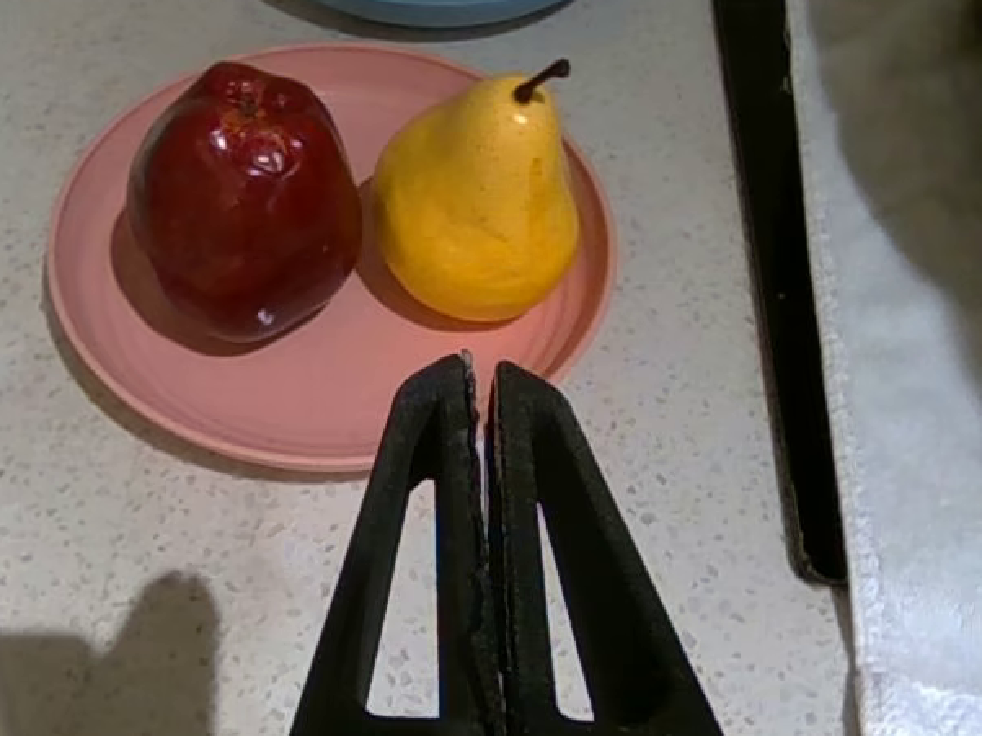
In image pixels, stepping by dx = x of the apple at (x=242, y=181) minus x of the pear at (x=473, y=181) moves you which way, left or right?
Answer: left
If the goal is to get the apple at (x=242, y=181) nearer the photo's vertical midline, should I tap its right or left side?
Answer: left
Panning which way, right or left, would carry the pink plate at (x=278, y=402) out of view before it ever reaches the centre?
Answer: right
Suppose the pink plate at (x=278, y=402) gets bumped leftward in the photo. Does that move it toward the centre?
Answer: no
